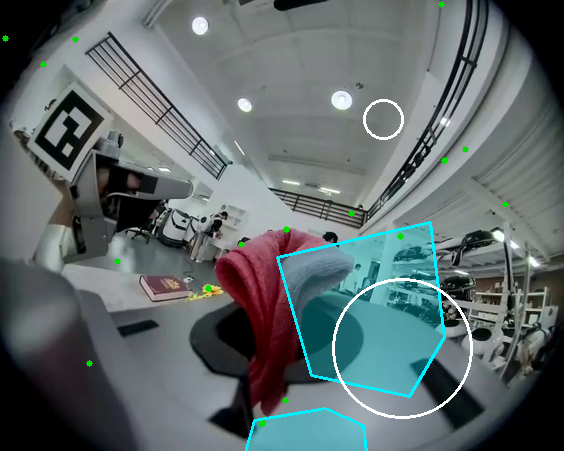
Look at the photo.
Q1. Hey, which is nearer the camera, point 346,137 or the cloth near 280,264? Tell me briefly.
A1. It's the cloth near 280,264.

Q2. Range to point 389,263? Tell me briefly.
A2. Close to 1.90 m.

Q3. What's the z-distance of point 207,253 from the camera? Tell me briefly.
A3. It's roughly 3.34 m from the lens.

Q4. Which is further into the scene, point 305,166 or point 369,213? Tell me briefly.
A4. It would be point 305,166.

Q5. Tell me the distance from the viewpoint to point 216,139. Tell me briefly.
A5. It's about 4.19 m away.

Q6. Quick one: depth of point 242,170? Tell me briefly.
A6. Point 242,170 sits about 4.11 m away.

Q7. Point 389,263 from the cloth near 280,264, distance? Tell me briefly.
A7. My estimate is 2.73 m.

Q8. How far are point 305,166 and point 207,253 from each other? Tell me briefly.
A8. Around 5.38 m, point to point.

